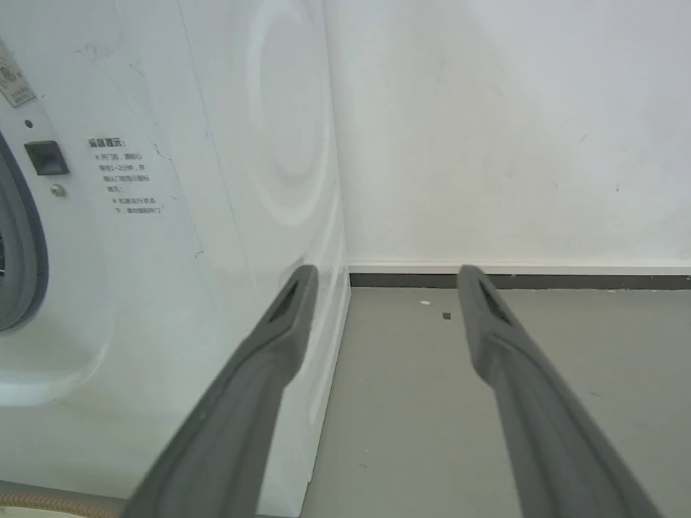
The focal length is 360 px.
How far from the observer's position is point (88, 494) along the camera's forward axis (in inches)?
19.72

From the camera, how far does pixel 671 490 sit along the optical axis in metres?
0.427

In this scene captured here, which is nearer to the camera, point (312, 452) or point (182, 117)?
point (182, 117)

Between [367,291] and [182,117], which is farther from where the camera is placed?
[367,291]

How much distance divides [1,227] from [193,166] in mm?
174

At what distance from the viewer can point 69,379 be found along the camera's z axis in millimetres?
362

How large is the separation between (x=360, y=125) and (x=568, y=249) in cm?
52.6

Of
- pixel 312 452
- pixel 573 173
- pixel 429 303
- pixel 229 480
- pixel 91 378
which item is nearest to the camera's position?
pixel 229 480

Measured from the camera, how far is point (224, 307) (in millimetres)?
268

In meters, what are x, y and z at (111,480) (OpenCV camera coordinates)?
(-0.293, 0.277, 0.459)

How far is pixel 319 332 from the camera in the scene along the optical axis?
0.551m

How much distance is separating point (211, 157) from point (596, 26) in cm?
65.6

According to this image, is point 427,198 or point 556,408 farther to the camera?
point 427,198

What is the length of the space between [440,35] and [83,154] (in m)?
0.573

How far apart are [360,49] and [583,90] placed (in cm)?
40.3

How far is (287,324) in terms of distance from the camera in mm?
89

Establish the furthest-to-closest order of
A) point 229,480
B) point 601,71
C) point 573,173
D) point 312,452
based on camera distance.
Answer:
point 573,173
point 601,71
point 312,452
point 229,480

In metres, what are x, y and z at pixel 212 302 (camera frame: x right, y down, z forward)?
(-0.094, 0.031, 0.261)

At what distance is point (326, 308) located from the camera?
59.4cm

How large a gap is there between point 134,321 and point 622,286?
93.4 cm

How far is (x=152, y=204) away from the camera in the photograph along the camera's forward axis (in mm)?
224

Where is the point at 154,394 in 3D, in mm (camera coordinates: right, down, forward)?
(-172, 123, 334)

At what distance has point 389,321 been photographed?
767 mm
